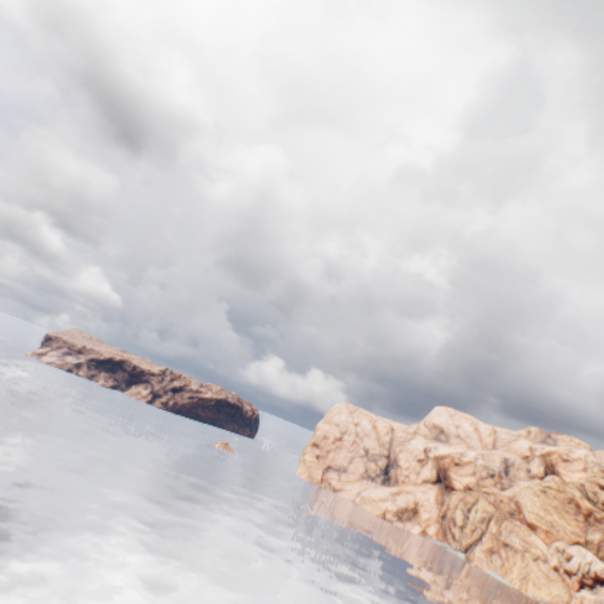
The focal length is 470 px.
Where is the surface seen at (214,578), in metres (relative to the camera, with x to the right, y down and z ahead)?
(-10.53, 32.03, 55.85)

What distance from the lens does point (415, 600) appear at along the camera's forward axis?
78.9 metres

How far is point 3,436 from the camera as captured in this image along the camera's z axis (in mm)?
74046

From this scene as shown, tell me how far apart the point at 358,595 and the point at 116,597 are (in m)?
39.1

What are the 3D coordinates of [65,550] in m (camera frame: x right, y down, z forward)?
(-24.40, 25.25, 47.56)

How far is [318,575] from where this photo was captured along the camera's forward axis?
235 ft

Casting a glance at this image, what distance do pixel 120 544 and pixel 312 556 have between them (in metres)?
36.3

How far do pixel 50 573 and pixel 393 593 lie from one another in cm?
5525

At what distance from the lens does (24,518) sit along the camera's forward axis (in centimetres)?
5046

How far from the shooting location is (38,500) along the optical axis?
56290mm

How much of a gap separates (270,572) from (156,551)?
1687 centimetres

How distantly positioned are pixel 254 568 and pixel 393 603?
2363 centimetres

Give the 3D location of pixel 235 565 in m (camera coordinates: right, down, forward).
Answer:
(-9.06, 33.89, 62.19)

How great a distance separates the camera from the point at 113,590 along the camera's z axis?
146 feet

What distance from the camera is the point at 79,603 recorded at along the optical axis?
132 ft

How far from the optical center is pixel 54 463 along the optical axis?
71269mm

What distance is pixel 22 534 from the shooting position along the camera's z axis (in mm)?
47003

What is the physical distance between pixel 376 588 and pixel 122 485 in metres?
42.6
